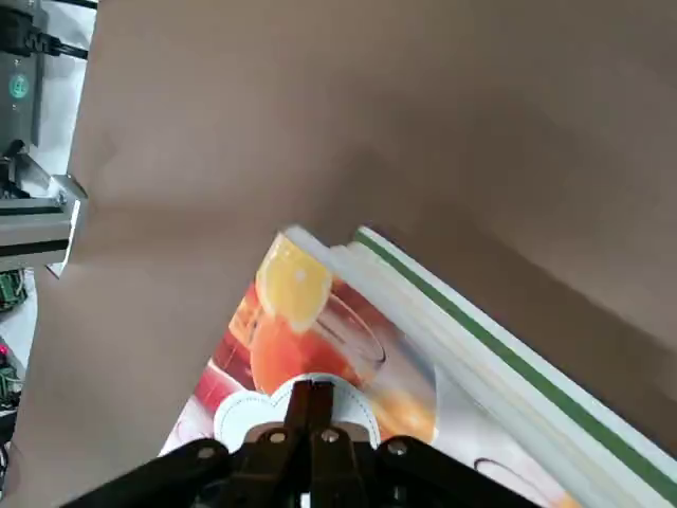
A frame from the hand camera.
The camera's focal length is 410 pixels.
**Which has the larger distance to the camera, the point at (185, 107) or the point at (75, 75)?**
the point at (75, 75)

**Estimate, in the real 3D scene, the distance from the point at (185, 107) to the point at (617, 34). Use metres.**
0.217 m

**Could you work out the distance between the point at (75, 75) and the point at (470, 356)? Use metres.**
0.338 m

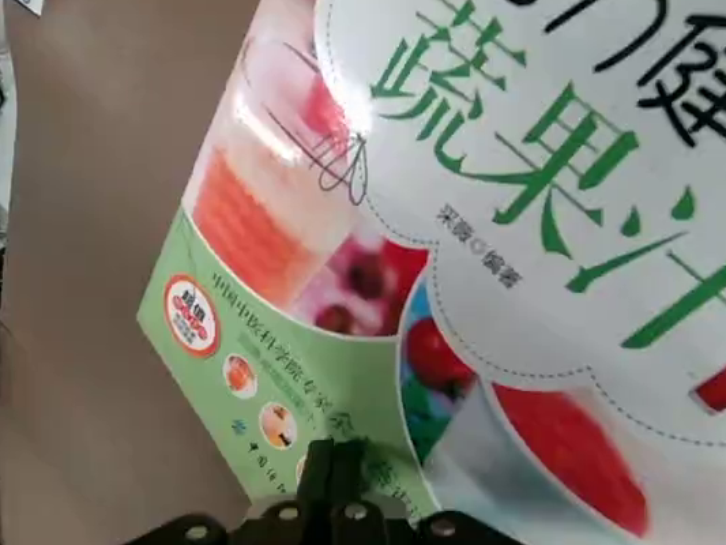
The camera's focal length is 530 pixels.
**Which has the larger distance to the camera, the point at (319, 324) or the point at (529, 138)?**
the point at (319, 324)

**Estimate, in the real 3D scene, the distance from the point at (289, 364) to the point at (529, 138). Use metres.**
0.097 m

**Could you work out the distance between the point at (311, 25) and the point at (303, 12)? Use metres.**
0.004 m

